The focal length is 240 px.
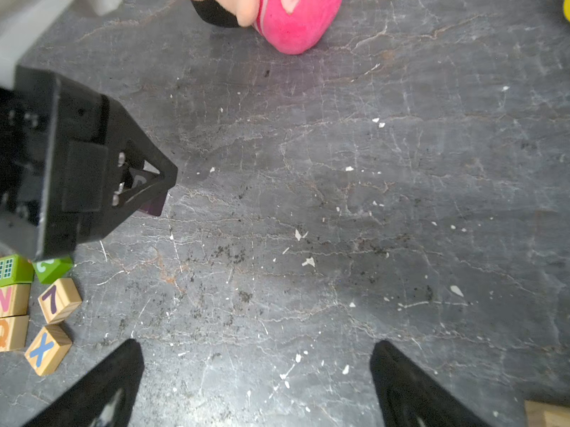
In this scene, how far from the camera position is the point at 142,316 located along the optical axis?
216mm

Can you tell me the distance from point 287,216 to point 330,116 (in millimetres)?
106

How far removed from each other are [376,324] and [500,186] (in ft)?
0.479

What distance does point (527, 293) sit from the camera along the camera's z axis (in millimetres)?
194

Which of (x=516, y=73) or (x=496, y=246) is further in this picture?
(x=516, y=73)

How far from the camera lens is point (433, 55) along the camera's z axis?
25.3 cm

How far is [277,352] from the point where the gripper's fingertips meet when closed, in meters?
0.118

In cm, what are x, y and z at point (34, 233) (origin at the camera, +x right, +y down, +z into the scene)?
(-9.4, 0.7, 8.0)

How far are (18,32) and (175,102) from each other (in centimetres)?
21.1

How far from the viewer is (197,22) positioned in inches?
11.98

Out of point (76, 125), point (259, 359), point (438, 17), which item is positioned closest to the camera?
point (76, 125)

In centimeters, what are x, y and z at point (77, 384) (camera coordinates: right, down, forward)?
(-6.2, 4.8, 6.5)

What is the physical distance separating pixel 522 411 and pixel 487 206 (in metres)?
0.133

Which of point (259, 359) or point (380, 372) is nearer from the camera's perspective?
point (380, 372)

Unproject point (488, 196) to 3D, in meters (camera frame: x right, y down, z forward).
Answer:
(0.164, -0.013, 0.214)

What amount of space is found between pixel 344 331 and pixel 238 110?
0.230 meters

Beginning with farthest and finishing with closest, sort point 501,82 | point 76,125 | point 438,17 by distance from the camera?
point 438,17
point 501,82
point 76,125

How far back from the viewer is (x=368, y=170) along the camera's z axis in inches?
9.06

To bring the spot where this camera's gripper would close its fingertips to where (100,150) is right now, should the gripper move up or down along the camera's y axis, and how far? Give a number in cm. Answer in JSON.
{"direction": "up", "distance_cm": 7.5}

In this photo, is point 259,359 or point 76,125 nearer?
point 76,125

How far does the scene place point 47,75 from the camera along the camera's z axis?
0.074 m

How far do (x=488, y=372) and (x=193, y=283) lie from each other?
0.772 ft

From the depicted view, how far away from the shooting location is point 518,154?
0.221m

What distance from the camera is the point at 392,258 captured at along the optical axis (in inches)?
8.22

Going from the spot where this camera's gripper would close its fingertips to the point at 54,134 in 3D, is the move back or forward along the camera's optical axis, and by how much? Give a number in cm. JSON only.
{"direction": "back", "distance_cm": 1.9}

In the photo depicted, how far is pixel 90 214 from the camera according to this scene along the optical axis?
97 millimetres

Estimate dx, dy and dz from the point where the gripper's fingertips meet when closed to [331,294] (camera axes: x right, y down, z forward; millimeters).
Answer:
(47, 13, 111)
